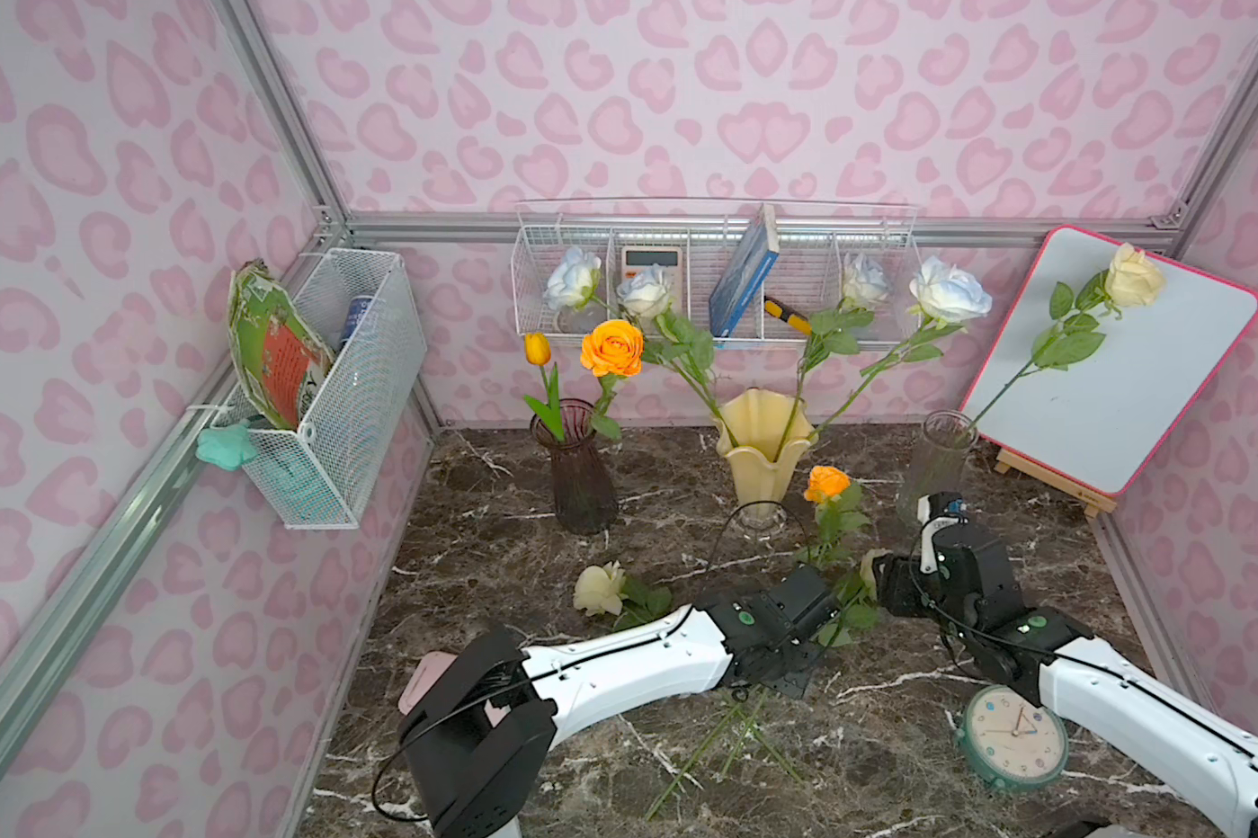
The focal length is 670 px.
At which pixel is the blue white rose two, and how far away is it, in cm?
(863, 282), 83.8 cm
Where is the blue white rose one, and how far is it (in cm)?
(573, 283), 80.5 cm
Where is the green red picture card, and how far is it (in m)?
(274, 349), 0.762 m
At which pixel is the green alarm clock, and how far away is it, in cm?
(1011, 751), 82.8 cm
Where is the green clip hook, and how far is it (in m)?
(228, 448), 0.635 m
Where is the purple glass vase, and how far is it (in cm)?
(584, 493), 106.0 cm
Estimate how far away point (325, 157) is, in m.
0.90
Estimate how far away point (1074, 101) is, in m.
0.86
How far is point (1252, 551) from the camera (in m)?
0.89
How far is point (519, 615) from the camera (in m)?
0.99
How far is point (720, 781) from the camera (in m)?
0.84
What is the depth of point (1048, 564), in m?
1.04
